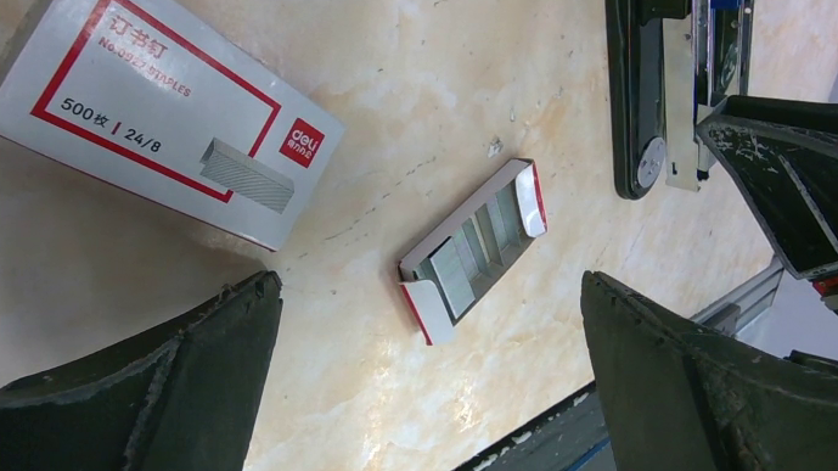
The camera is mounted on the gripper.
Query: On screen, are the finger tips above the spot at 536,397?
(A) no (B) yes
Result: (B) yes
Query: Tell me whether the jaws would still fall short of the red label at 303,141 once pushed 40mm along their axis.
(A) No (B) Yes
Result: (A) No
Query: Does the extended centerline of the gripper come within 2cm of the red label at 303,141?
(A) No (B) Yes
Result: (A) No
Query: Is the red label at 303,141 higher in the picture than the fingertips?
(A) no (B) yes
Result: (B) yes
